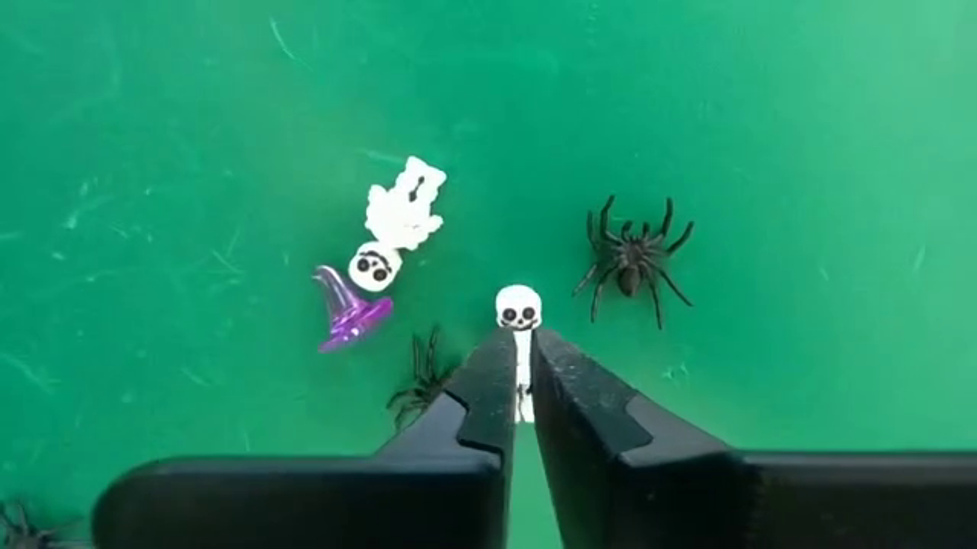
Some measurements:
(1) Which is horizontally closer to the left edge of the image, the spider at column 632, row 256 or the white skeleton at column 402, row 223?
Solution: the white skeleton
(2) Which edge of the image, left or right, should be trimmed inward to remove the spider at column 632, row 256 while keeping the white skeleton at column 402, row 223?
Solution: right
